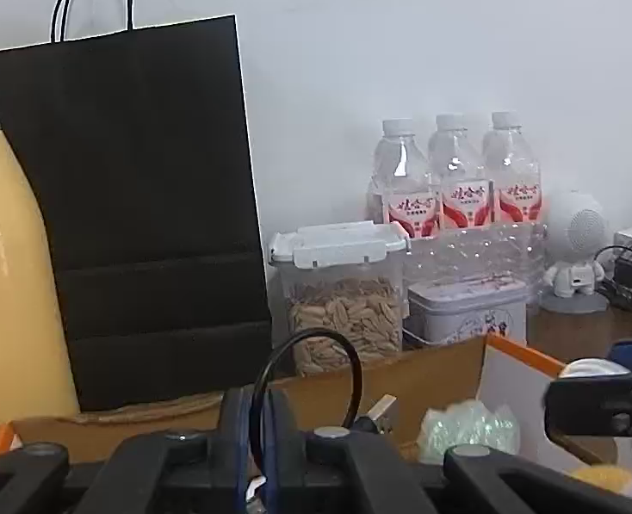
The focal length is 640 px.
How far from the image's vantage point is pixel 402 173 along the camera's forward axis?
66.0 centimetres

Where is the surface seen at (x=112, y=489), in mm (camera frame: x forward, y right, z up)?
(79, -27, -31)

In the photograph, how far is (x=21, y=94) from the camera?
502 millimetres

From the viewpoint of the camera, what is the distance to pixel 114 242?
52.9cm

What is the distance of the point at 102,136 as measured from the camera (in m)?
0.516

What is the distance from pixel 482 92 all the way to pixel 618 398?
58.4cm

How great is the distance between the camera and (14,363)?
398 millimetres

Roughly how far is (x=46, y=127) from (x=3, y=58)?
76mm

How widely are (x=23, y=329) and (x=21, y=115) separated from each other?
8.08 inches

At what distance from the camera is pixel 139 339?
1.770 ft

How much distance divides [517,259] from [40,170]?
48.5 centimetres

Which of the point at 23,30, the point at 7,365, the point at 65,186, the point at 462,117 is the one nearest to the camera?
the point at 7,365

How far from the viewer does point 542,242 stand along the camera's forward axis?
0.678 metres

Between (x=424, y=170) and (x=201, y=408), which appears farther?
(x=424, y=170)

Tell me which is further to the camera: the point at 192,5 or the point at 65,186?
the point at 192,5

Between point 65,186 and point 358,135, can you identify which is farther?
point 358,135

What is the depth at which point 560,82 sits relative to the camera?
27.88 inches

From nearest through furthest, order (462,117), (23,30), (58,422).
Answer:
1. (58,422)
2. (23,30)
3. (462,117)

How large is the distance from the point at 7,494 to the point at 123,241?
47.3 cm

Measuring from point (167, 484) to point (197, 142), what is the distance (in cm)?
46.0

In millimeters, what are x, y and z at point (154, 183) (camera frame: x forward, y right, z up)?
(526, -135, 61)

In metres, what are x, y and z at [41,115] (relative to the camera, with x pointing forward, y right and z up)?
(0.507, -0.234, 0.122)

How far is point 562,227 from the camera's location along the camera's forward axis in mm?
672
